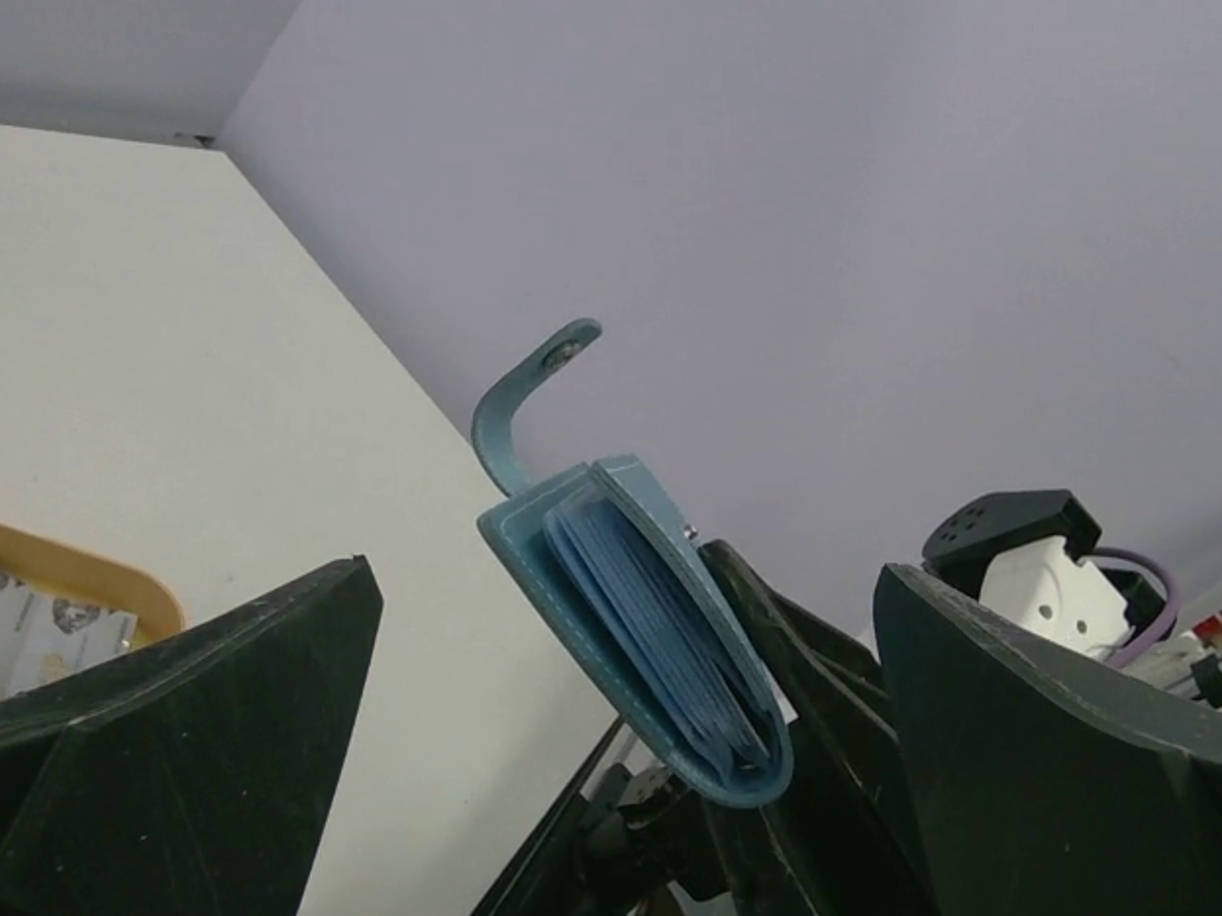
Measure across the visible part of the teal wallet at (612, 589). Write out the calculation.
Physical size ~ 3.2 cm
Endpoints: (548, 621), (694, 550)
Size in the image = sqrt((694 - 548)**2 + (621 - 550)**2) = 162 px
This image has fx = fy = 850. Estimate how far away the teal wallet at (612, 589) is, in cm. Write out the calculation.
Depth = focal length * physical size / size in the image = 850 * 3.2 / 162 = 16.8 cm
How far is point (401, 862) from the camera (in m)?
0.53
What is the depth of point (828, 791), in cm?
22.0
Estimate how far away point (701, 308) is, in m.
0.81
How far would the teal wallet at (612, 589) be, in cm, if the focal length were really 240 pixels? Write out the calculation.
Depth = focal length * physical size / size in the image = 240 * 3.2 / 162 = 4.7 cm
